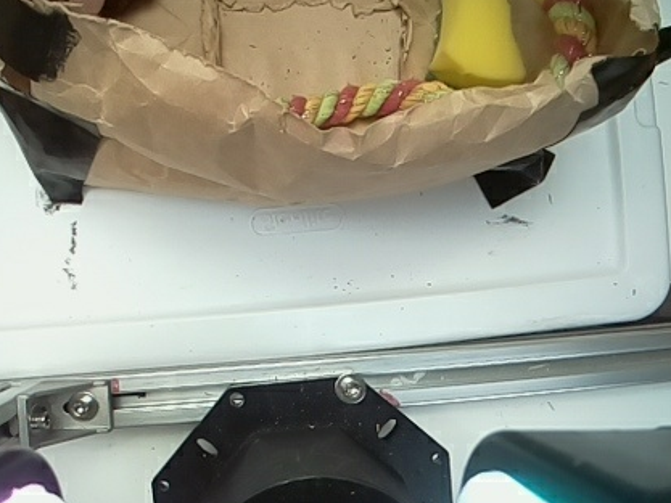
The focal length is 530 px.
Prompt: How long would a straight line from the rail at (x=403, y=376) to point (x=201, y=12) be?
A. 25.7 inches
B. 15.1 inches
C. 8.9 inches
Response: C. 8.9 inches

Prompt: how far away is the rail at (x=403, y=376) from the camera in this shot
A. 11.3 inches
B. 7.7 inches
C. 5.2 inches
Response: A. 11.3 inches

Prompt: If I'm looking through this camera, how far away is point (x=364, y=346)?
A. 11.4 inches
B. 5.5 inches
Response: A. 11.4 inches

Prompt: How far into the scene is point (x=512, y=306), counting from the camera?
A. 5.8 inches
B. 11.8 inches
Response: B. 11.8 inches

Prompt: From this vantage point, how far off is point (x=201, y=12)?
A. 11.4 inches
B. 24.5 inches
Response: A. 11.4 inches

